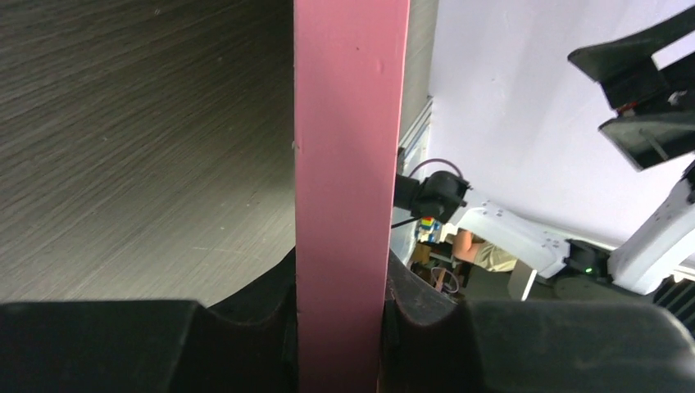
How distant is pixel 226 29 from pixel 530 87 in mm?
689

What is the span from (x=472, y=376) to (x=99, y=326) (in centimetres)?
3.7

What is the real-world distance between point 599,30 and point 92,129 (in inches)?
30.57

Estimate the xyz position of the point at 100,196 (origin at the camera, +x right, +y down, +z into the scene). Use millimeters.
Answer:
(-141, -1, 200)

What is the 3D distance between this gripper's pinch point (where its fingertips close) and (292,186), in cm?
24.6

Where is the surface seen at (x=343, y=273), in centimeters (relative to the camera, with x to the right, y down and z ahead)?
(-0.1, 1.6, 7.8)

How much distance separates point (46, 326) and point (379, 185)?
55mm

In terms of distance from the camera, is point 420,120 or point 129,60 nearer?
point 129,60

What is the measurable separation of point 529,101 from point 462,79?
149 millimetres

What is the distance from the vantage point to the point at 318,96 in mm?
67

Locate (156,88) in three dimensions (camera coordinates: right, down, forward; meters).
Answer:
(-0.114, -0.067, 0.211)

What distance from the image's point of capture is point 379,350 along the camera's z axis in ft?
0.280

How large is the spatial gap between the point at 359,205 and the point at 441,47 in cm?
78.8

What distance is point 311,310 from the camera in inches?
3.17

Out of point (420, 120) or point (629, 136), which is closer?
point (629, 136)

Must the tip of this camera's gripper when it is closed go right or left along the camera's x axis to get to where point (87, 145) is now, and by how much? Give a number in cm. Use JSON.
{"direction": "left", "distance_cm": 13.5}

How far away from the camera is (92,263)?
0.678 ft

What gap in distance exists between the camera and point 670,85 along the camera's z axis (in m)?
0.363

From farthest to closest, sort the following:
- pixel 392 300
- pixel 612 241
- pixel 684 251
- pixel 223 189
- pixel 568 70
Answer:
1. pixel 612 241
2. pixel 568 70
3. pixel 684 251
4. pixel 223 189
5. pixel 392 300

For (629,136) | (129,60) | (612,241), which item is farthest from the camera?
(612,241)

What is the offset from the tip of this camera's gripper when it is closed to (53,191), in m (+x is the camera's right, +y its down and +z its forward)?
(-0.146, -0.022, 0.028)

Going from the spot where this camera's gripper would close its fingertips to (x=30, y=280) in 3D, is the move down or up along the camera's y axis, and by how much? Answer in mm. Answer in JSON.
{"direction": "down", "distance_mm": 24}

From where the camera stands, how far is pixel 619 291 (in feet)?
1.803

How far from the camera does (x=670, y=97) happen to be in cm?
36.3

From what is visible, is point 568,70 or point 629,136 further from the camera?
point 568,70

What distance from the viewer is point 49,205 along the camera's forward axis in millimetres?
178

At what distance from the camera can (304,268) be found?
78 mm
